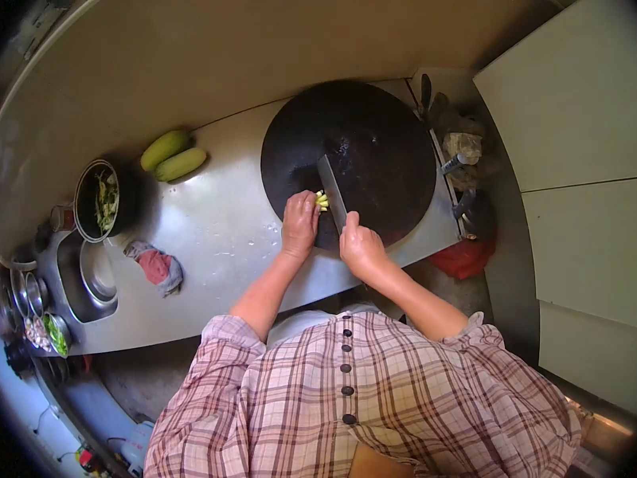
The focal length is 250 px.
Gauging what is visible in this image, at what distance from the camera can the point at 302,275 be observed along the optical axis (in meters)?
0.62

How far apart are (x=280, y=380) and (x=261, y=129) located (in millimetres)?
577

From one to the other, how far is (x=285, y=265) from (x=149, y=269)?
1.206 feet

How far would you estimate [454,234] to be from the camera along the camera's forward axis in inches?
25.04

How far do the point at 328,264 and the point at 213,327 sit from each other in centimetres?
32.9

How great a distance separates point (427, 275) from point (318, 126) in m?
1.39

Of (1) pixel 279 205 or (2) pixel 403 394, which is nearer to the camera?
(2) pixel 403 394

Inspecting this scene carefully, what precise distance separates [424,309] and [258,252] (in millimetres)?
391

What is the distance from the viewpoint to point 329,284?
0.61 m

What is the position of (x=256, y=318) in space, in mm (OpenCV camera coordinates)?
(-104, 133, 385)

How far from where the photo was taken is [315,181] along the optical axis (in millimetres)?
539

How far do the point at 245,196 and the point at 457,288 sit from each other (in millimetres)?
1614

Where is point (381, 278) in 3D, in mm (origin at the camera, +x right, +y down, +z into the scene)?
(103, 66, 392)

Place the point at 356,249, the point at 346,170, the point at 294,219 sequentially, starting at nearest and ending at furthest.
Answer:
1. the point at 356,249
2. the point at 294,219
3. the point at 346,170

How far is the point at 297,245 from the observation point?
49.0 cm

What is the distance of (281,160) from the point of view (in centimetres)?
53.3

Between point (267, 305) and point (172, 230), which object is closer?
point (267, 305)

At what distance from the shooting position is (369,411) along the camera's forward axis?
0.19 metres

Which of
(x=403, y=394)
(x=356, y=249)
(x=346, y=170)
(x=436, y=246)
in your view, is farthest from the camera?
(x=436, y=246)

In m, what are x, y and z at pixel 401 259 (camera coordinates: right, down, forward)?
(0.225, 0.058, 0.642)

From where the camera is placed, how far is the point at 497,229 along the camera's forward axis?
108.9cm

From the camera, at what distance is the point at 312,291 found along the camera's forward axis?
0.62m
